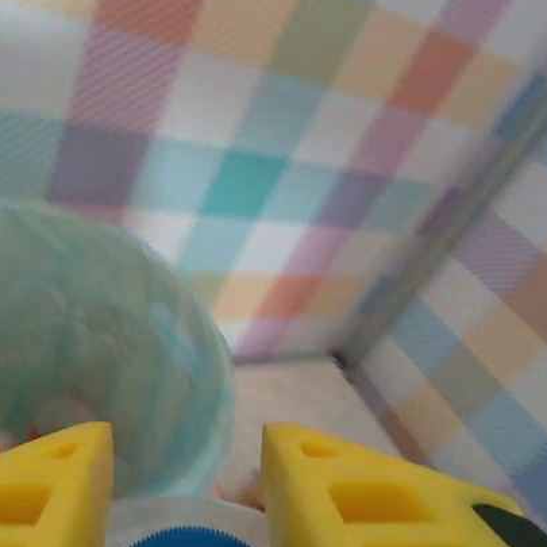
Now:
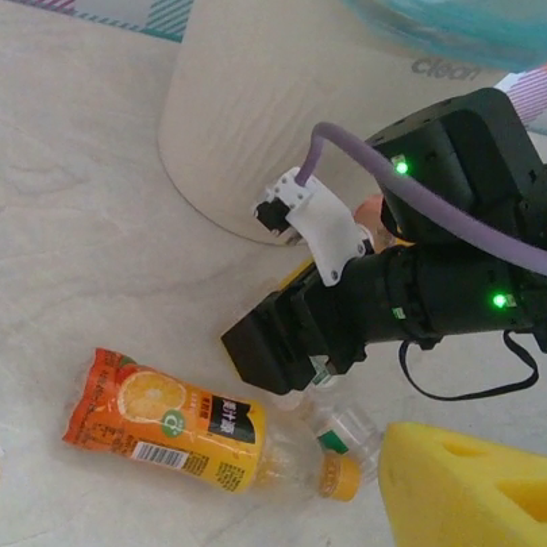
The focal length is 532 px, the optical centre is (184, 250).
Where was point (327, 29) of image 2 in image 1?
out of view
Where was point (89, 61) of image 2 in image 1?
out of view
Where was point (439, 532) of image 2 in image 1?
on the gripper
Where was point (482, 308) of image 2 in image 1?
moved
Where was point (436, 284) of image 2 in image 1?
moved
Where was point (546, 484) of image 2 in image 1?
on the gripper
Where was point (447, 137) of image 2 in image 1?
out of view
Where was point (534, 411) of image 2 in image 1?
out of view
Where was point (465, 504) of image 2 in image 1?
on the gripper
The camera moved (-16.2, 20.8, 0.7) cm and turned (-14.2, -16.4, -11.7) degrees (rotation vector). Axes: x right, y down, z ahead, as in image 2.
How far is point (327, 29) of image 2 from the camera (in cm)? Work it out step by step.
Same point in image 1: out of view, so can't triangulate
Depth ≈ 30.9 cm
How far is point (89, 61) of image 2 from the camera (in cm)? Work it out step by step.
Same point in image 1: out of view, so can't triangulate
Depth ≈ 57.4 cm
